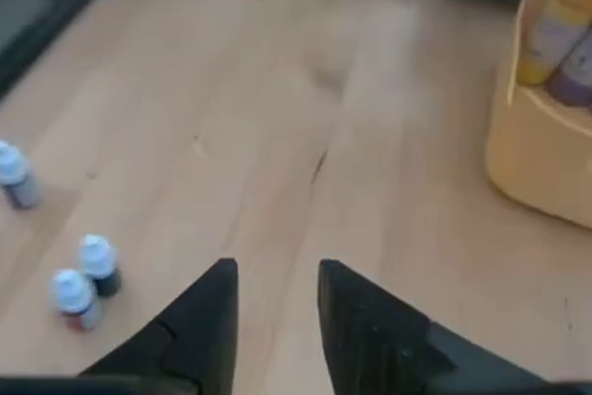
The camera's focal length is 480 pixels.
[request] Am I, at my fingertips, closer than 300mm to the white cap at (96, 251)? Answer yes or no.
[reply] yes
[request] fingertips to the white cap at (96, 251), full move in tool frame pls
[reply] left by 75mm; down by 41mm; forward by 103mm
